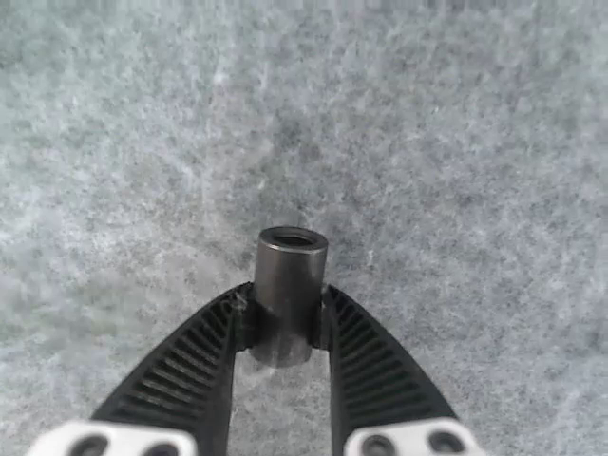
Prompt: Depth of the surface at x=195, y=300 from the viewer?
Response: roughly 13.2 centimeters

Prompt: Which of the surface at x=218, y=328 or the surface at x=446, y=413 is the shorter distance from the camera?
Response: the surface at x=446, y=413

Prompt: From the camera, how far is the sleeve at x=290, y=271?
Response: roughly 10.9 centimeters

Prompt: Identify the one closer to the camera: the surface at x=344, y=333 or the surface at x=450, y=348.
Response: the surface at x=344, y=333

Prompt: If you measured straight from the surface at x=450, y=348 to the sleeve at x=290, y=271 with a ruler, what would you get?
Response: roughly 6.2 centimeters

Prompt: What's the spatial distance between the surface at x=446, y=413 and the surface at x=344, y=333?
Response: roughly 3.2 centimeters

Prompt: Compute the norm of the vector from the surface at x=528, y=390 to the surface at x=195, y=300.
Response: roughly 11.1 centimeters

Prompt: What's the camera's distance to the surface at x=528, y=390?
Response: roughly 13.9 centimeters

